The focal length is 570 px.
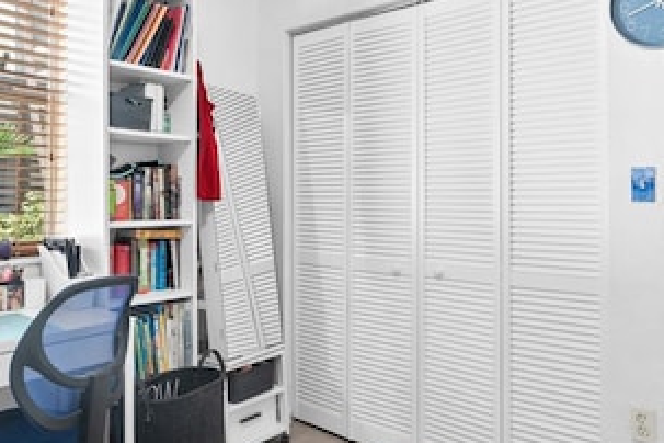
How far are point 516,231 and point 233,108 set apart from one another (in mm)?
1556

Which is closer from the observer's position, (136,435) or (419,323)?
(136,435)

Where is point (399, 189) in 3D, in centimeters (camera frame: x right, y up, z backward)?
(34, 16, -276)

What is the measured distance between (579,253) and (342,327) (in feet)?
4.25

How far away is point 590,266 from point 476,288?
19.7 inches

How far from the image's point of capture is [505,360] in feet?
8.02

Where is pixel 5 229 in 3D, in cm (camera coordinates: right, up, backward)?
(-130, -3, -234)

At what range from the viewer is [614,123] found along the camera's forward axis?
206 centimetres

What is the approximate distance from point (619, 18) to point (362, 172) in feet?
4.39

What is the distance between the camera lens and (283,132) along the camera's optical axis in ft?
10.5

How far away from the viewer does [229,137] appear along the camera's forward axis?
295 cm

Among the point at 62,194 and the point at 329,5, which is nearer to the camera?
the point at 62,194

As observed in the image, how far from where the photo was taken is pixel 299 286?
3.23 meters

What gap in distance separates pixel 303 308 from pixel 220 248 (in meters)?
0.66

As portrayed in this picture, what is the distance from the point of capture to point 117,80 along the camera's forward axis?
2.50 meters

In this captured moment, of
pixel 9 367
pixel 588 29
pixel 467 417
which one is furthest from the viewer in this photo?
pixel 467 417

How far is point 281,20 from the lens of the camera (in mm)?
3208

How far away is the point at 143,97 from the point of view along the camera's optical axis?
2389mm

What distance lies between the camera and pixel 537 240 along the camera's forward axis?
234cm

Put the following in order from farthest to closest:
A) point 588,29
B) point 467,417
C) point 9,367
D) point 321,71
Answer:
point 321,71 → point 467,417 → point 588,29 → point 9,367

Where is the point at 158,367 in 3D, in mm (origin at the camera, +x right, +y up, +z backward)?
(-729, -614, -2486)

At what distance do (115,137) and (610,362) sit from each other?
6.97 feet
